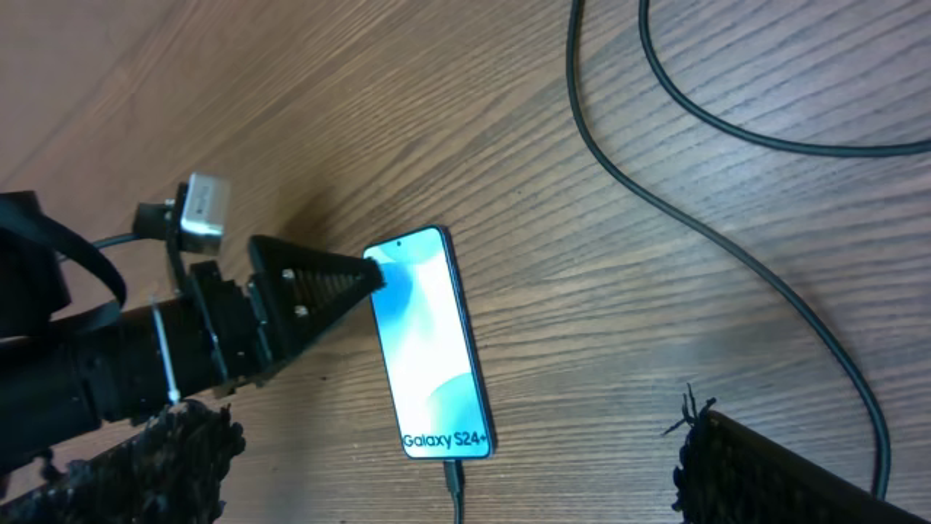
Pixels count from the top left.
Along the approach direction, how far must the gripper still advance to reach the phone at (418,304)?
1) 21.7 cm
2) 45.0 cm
1)
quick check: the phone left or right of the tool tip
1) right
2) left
2)
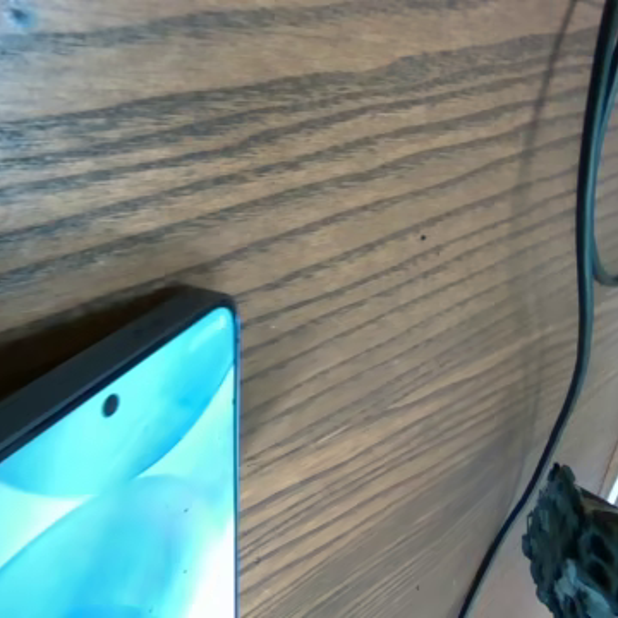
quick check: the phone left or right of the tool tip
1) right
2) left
2)
